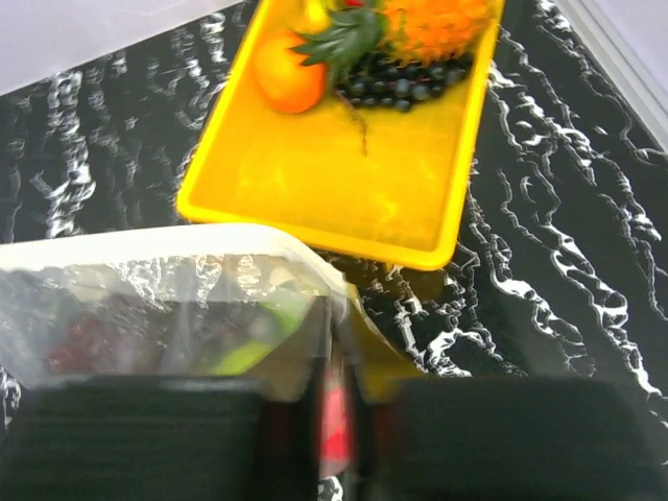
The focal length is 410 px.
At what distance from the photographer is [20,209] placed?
478 mm

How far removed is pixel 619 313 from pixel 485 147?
0.19 m

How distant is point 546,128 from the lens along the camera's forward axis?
40.0 cm

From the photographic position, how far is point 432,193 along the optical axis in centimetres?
39.3

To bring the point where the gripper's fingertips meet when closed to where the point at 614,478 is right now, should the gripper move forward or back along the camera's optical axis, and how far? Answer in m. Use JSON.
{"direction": "back", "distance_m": 0.110}

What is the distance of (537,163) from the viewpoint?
0.39 metres

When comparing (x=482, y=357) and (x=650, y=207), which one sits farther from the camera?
(x=650, y=207)

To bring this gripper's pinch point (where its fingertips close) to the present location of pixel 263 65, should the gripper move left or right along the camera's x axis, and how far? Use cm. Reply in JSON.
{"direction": "left", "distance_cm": 7.2}

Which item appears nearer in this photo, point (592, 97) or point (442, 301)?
point (442, 301)

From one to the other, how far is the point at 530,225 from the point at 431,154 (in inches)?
4.56

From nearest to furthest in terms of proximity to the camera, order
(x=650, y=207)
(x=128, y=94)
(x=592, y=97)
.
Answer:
(x=650, y=207), (x=592, y=97), (x=128, y=94)

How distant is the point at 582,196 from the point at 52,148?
600 millimetres

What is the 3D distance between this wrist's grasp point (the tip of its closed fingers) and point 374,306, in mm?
225

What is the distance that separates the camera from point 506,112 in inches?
16.27

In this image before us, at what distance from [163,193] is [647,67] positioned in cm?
51.6

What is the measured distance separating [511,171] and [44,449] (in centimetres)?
41.4

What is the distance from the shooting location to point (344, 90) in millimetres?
422

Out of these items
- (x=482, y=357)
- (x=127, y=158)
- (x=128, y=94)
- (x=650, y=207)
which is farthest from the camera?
(x=128, y=94)

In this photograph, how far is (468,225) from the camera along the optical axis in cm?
38.0

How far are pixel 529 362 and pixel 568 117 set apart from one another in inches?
9.63

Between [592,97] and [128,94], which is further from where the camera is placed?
[128,94]

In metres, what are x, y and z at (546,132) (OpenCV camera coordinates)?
(0.205, -0.121, 0.399)

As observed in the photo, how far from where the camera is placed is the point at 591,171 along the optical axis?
0.38 meters

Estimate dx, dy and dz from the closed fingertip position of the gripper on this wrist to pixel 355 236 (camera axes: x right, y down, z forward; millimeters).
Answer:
(18, -37, 243)

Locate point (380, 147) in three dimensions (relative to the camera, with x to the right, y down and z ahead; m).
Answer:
(0.043, -0.110, 0.419)

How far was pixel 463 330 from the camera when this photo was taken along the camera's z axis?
34.9 centimetres

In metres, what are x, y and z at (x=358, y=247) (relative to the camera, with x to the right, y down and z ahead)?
(0.016, -0.006, 0.324)
